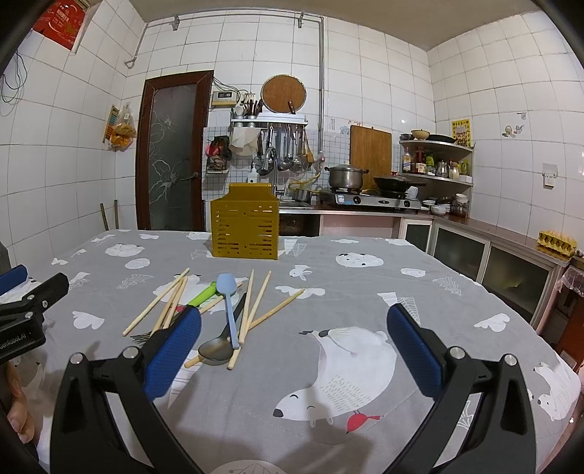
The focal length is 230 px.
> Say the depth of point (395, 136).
1.83 metres
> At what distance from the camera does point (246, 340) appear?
0.24 metres
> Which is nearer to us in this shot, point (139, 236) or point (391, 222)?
point (139, 236)
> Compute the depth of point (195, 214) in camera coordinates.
1.72 metres
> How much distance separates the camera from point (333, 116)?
1.70 metres
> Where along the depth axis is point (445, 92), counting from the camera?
1.58 metres
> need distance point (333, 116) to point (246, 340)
1.91 metres
